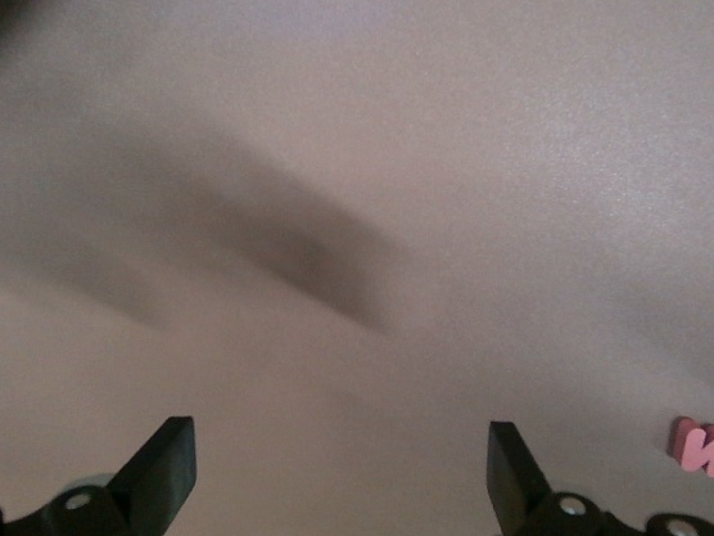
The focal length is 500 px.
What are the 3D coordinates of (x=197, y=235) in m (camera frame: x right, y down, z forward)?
(-0.064, -0.013, 0.201)

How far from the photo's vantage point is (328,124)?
7.19 inches

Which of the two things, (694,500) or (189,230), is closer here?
(189,230)

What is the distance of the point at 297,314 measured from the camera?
214mm

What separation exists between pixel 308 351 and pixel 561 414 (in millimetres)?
122

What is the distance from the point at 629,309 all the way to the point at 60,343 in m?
0.248

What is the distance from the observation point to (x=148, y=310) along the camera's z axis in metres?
0.215

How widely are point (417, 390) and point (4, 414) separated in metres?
0.193

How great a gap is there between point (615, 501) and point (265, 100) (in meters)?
0.256

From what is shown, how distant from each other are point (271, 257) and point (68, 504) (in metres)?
0.114

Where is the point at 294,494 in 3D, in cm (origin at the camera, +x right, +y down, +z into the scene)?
(-3.1, 11.4, 25.3)

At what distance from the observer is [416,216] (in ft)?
0.641

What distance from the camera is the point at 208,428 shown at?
238mm

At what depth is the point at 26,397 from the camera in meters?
0.234

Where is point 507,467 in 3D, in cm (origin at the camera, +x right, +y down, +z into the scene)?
(3.8, 5.1, 12.6)

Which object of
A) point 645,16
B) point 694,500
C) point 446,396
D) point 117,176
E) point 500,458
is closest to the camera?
point 500,458

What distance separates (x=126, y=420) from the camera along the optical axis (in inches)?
9.36

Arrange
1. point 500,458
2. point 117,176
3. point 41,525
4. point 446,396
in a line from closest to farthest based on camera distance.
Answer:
point 41,525
point 500,458
point 117,176
point 446,396

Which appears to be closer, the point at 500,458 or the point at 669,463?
the point at 500,458

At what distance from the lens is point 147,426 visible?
9.39 inches

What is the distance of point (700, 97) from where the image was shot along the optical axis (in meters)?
0.175

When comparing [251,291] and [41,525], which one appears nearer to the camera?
[41,525]

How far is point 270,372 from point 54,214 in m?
0.109
